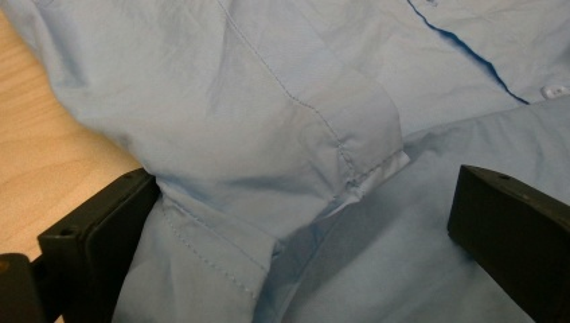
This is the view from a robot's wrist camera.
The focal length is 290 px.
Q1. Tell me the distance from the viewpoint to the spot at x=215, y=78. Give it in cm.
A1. 10.3

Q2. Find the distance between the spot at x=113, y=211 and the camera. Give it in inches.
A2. 2.6

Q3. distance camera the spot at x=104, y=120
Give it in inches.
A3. 3.7

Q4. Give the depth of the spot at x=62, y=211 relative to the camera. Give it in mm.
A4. 98

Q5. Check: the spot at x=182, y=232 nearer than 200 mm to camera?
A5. Yes.

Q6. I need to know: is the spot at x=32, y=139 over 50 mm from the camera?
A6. Yes.

